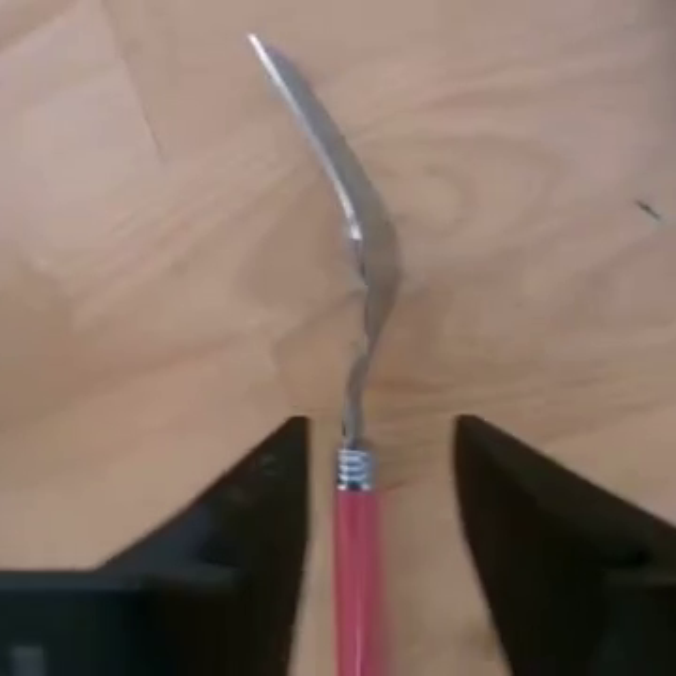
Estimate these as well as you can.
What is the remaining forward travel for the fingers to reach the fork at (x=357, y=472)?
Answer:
Close to 30 mm.
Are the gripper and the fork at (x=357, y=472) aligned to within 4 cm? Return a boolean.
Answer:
True
